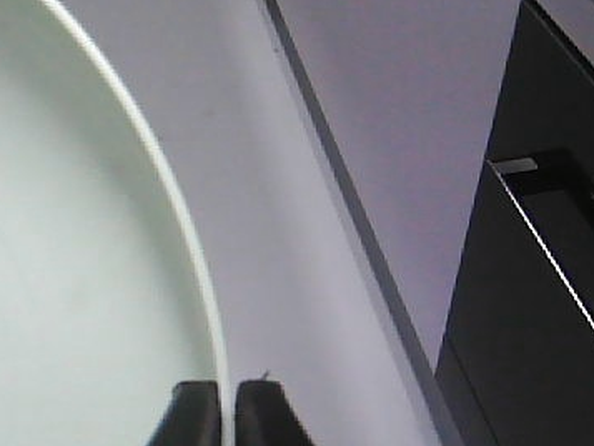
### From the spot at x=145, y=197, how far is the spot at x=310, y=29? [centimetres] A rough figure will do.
approx. 142 cm

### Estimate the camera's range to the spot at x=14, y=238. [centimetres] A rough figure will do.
approx. 15 cm

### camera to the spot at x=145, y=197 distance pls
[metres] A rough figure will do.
approx. 0.15 m

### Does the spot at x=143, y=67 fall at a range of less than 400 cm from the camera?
yes

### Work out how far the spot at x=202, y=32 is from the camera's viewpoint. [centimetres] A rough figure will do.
approx. 187 cm

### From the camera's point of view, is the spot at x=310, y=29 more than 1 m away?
yes

